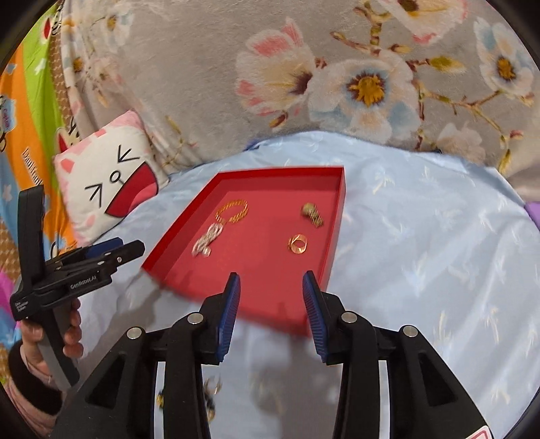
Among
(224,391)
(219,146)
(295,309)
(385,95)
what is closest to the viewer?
(224,391)

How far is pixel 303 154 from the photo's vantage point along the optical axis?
38.7 centimetres

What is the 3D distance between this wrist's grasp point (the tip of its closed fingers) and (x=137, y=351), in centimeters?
9.0

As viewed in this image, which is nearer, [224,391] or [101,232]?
[224,391]

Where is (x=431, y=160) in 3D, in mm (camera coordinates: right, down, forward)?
(296, -123, 288)

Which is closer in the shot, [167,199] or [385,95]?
[385,95]

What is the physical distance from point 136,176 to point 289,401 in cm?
60.9

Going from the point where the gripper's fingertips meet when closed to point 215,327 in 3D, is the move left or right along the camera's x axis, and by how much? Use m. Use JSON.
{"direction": "left", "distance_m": 0.023}

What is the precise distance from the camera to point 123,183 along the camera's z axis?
46.6cm

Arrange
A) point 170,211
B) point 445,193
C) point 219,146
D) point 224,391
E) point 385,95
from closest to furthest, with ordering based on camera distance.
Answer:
1. point 224,391
2. point 445,193
3. point 385,95
4. point 170,211
5. point 219,146

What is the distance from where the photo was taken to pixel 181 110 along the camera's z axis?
0.431 m

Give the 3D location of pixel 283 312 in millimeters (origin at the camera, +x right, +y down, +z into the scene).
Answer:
(13, 93, 214)

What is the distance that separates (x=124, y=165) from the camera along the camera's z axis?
465 millimetres

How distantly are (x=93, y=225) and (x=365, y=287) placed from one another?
65.3 centimetres

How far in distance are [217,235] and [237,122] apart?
27.5cm

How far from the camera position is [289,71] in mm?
300

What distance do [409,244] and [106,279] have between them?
33.3cm

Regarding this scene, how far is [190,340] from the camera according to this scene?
2.50 inches

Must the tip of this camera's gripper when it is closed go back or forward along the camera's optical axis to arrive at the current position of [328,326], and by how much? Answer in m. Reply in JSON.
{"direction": "back", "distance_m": 0.055}

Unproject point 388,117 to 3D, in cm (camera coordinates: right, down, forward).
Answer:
(21.9, -20.5, 30.7)

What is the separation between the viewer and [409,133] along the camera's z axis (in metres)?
0.315

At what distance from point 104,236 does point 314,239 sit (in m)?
0.576

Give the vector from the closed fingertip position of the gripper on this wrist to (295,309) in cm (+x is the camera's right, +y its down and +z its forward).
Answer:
(2.5, 5.3, 8.4)

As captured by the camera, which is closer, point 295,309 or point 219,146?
point 295,309

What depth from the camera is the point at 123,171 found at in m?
0.463

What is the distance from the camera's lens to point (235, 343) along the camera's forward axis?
197mm

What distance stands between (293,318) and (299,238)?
11.2cm
